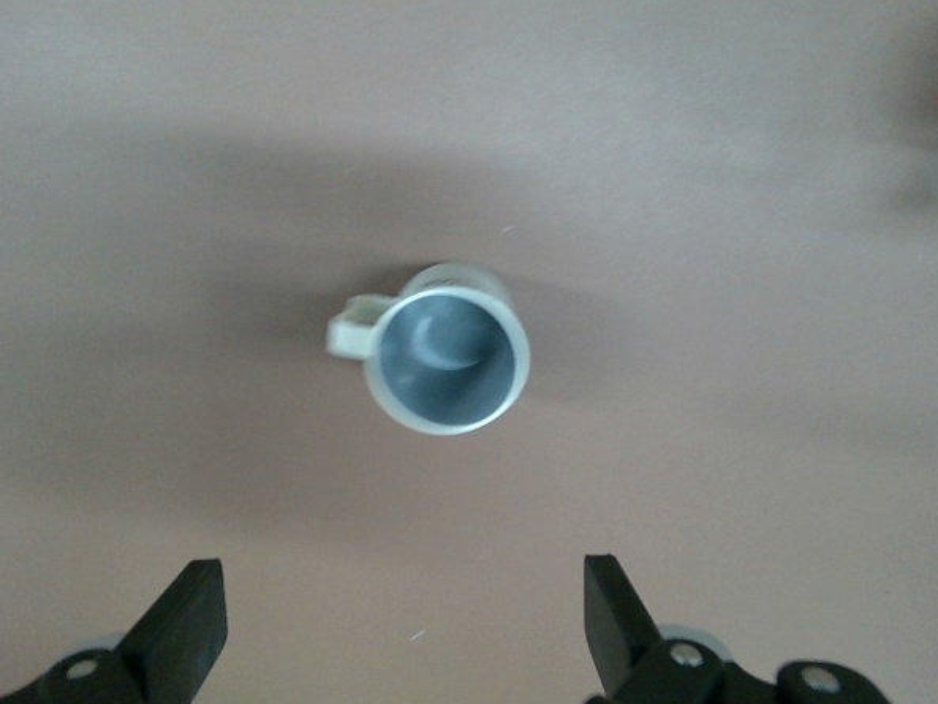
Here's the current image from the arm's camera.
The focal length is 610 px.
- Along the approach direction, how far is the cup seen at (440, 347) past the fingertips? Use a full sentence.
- Counting only the direction the gripper points, the cup seen at (440, 347) is ahead of the jaw tips by 0.263m.
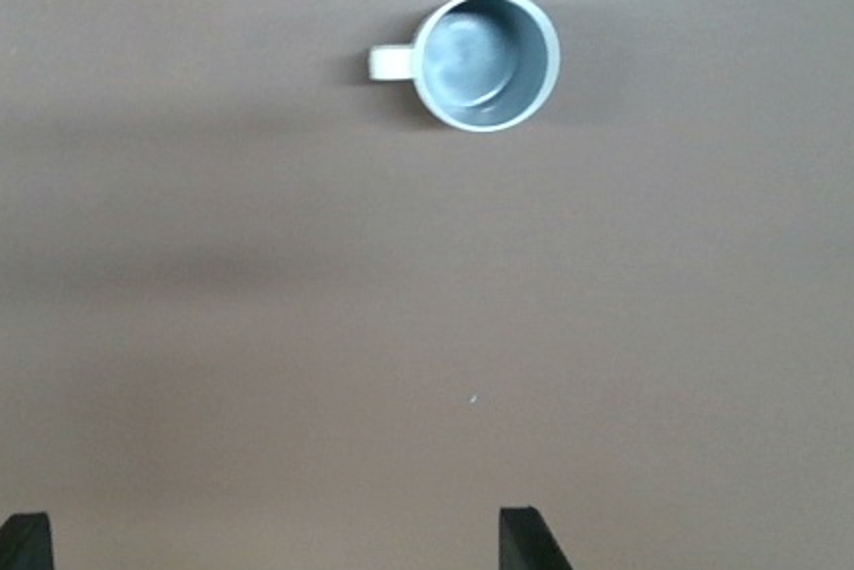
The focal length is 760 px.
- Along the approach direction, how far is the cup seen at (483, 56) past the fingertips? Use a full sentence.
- Counting only the direction the gripper points, the cup seen at (483, 56) is ahead of the jaw tips by 0.391m.
